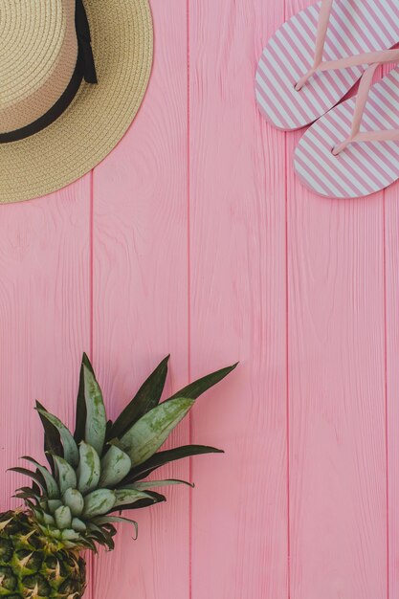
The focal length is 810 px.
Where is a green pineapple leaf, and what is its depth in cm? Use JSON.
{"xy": [167, 458], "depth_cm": 83.3}
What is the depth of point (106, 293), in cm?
91.3
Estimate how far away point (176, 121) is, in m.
0.912
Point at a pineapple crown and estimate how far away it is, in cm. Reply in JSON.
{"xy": [106, 459], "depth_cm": 79.5}
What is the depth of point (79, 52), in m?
0.857
